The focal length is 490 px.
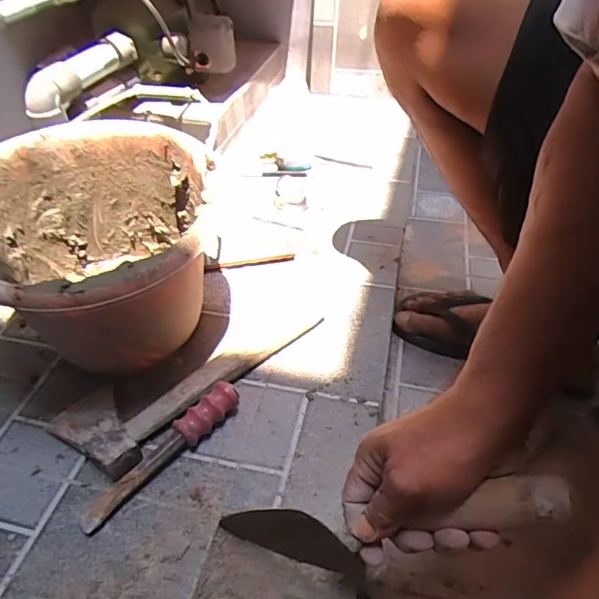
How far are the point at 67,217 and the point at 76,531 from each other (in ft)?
1.231

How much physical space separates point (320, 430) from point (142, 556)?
199 millimetres

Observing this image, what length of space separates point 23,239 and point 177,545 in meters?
0.389

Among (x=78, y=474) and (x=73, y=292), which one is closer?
(x=73, y=292)

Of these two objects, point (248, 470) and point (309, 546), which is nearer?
point (309, 546)

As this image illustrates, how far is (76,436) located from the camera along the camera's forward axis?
0.497 metres

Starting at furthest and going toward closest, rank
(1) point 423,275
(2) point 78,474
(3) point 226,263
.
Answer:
(1) point 423,275 → (3) point 226,263 → (2) point 78,474

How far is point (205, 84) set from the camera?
1041 mm

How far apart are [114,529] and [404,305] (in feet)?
1.538

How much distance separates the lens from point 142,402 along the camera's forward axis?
536mm

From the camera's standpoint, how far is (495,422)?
12.48 inches

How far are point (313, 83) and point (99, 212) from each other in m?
0.808

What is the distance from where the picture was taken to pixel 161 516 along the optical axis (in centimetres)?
45.1

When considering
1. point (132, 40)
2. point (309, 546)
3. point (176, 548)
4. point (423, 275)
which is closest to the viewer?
point (309, 546)

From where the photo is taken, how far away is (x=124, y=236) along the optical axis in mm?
672

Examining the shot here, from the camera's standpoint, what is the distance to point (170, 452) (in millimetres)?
480

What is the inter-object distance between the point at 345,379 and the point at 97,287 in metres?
0.287

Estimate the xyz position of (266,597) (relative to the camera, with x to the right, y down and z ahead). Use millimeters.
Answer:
(-27, 248, 409)

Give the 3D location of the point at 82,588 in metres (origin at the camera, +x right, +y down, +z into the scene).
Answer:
(-0.180, 0.239, 0.407)

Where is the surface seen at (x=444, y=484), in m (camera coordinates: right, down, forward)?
(0.094, 0.120, 0.318)

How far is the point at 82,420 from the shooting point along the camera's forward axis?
20.23 inches

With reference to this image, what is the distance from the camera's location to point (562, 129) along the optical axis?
32.5cm

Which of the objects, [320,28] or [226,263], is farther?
[320,28]
